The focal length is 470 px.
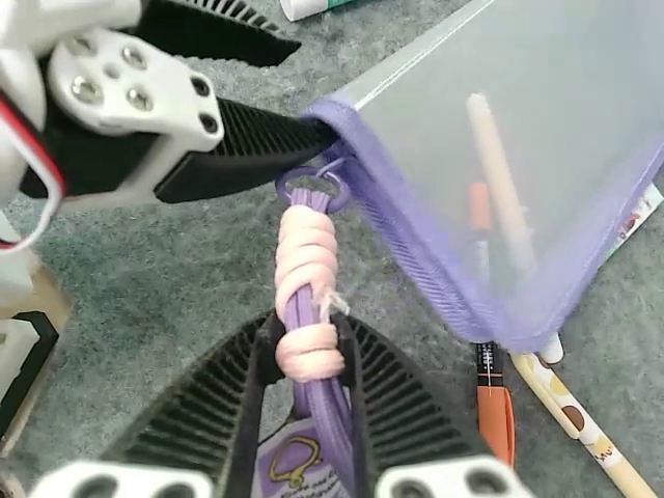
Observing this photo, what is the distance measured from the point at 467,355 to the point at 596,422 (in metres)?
0.067

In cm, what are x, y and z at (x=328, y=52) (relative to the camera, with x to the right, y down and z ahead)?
(-0.8, -11.2, 26.7)

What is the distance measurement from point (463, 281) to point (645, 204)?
0.151 m

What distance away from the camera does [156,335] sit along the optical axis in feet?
0.708

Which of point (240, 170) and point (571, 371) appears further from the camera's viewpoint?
point (571, 371)

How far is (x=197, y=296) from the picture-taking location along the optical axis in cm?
22.2

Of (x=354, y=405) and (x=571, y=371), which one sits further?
(x=571, y=371)

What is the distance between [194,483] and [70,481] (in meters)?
0.018

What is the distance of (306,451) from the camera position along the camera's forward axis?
0.125 meters

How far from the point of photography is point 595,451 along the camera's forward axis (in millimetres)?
213

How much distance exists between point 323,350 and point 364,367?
0.015 m

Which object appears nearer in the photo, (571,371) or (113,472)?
(113,472)

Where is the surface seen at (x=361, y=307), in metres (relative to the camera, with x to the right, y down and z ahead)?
(0.010, 0.028, 0.227)

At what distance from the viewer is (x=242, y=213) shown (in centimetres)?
23.6

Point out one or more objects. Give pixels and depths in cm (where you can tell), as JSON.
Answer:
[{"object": "cream stick-shaped pen", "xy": [497, 171]}, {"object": "orange pen", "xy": [495, 398], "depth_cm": 21.2}]

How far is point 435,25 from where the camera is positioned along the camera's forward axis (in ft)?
0.917

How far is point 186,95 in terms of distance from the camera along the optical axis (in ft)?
0.366

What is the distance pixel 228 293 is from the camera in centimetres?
22.4
